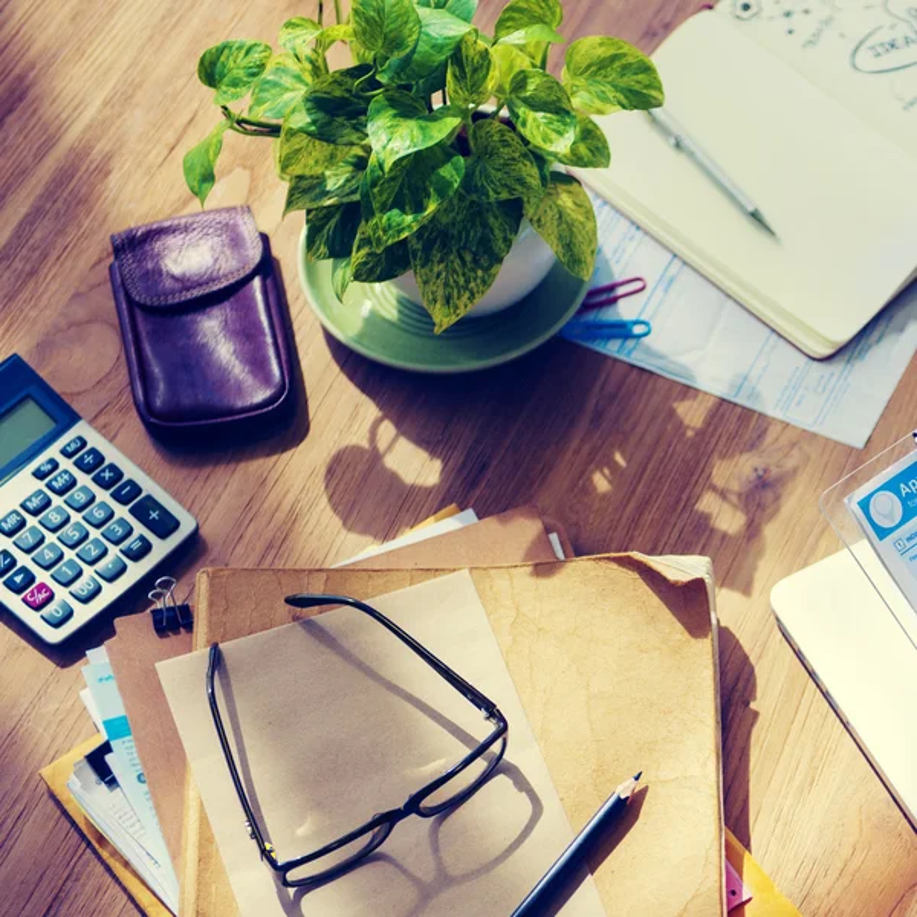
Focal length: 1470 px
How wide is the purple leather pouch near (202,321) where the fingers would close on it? 9.3 centimetres
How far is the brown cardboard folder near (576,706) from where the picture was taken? 72.6 centimetres
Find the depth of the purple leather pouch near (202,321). 82.8 centimetres
